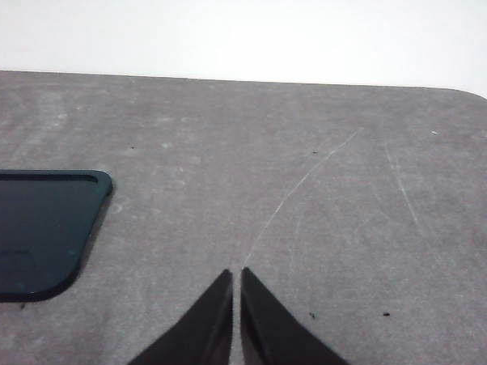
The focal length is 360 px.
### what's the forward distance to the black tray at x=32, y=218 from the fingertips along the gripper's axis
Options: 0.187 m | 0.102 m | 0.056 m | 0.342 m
0.187 m

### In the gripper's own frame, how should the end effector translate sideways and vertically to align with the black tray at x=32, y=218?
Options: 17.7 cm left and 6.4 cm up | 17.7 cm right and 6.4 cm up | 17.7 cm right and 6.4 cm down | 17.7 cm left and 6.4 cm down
17.7 cm left and 6.4 cm down

